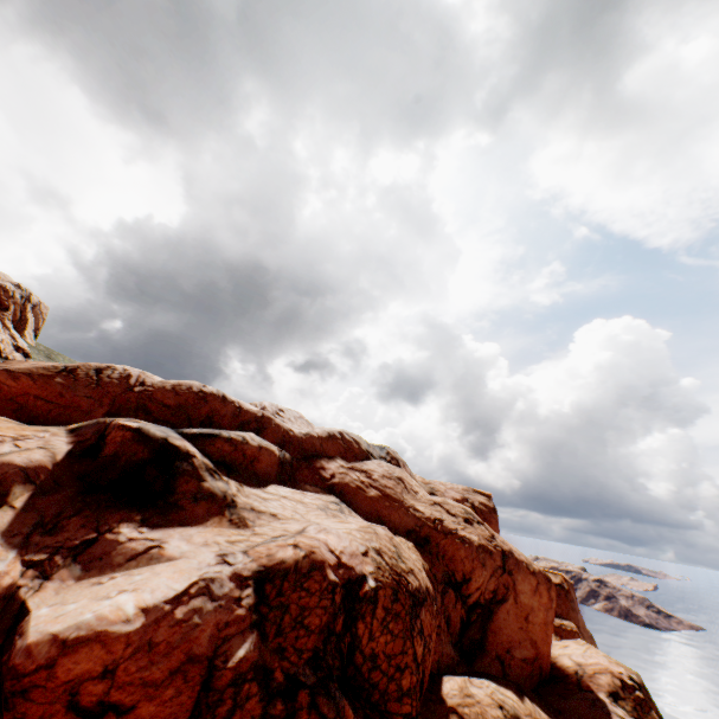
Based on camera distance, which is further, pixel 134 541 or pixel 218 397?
pixel 218 397

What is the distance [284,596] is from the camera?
48.9 ft

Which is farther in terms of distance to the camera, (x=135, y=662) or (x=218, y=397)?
(x=218, y=397)

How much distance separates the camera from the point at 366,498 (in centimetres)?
2918

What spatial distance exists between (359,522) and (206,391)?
15404 millimetres

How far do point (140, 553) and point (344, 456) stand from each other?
742 inches

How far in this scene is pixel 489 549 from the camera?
29903mm

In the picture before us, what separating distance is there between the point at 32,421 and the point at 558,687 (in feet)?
142

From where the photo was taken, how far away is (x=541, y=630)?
30.7m

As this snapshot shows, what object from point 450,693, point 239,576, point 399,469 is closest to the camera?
point 239,576

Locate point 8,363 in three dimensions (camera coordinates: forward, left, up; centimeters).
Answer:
(2954, 2719, -38)

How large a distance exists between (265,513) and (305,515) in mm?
2396

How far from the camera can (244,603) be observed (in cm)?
1421

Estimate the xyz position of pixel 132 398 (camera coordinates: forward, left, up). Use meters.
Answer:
(27.28, 16.31, -2.90)

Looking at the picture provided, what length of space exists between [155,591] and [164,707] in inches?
127

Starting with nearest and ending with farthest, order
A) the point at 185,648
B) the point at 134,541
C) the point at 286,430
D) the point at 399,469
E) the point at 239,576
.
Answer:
1. the point at 185,648
2. the point at 239,576
3. the point at 134,541
4. the point at 286,430
5. the point at 399,469

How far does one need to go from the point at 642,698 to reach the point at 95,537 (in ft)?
129

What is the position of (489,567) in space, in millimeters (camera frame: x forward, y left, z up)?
(28607, -9873, -15878)

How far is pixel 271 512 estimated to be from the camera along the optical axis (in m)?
21.1

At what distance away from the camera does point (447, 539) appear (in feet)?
91.9

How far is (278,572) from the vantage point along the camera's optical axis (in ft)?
51.3

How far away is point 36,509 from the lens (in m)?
16.7

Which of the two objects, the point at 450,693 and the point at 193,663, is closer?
the point at 193,663
